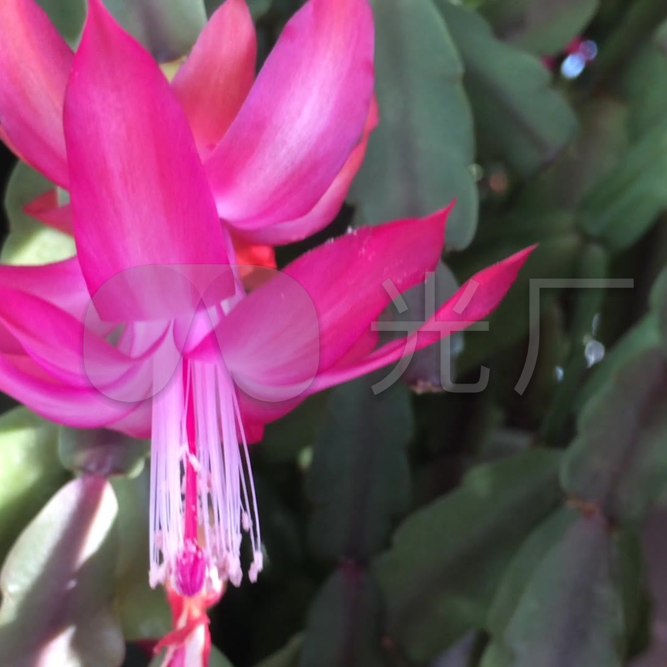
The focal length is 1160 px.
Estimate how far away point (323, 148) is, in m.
0.126
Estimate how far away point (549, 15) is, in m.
0.235
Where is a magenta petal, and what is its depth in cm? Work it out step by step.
Pixel: (325, 304)
Endpoints: (232, 373), (448, 212)
Apparent size = sqrt((448 - 232)^2 + (373 - 212)^2) = 269 px
Real size ≈ 2.8 cm
Depth = focal length * real size / apparent size = 1160 * 2.8 / 269 = 12.1 cm
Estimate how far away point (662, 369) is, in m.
0.195
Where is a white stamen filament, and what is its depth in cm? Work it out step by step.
Pixel: (210, 476)
Endpoints: (199, 362), (204, 585)
Apparent size = sqrt((204 - 199)^2 + (585 - 362)^2) = 223 px
Real size ≈ 2.6 cm
Depth = focal length * real size / apparent size = 1160 * 2.6 / 223 = 13.5 cm
